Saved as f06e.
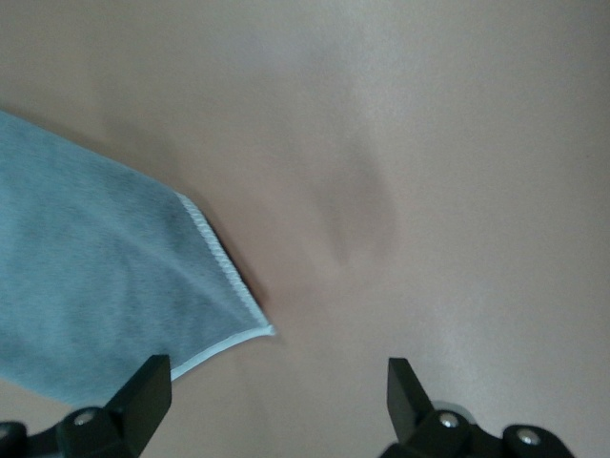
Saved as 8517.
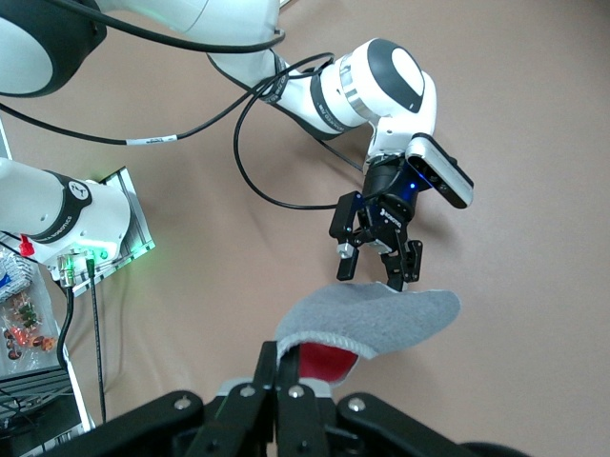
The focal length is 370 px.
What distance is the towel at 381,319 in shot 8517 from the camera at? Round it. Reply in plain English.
By my estimate, the towel at 381,319 in shot 8517 is 0.18 m from the camera.
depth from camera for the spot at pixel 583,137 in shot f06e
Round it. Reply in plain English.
By my estimate, the spot at pixel 583,137 in shot f06e is 0.21 m from the camera.
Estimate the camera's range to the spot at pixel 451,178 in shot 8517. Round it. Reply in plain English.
The distance between the lens and the spot at pixel 451,178 in shot 8517 is 0.44 m.
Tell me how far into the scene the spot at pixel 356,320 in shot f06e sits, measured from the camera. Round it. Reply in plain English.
Measured from the camera, the spot at pixel 356,320 in shot f06e is 0.24 m away.
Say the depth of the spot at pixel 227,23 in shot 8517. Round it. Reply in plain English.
Relative to the camera, the spot at pixel 227,23 in shot 8517 sits at a depth of 0.37 m.
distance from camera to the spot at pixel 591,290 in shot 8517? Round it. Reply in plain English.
Looking through the camera, the spot at pixel 591,290 in shot 8517 is about 0.52 m away.
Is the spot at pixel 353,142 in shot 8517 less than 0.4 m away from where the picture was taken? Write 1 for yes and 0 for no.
0
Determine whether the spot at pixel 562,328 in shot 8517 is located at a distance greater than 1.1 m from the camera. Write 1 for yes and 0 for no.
0
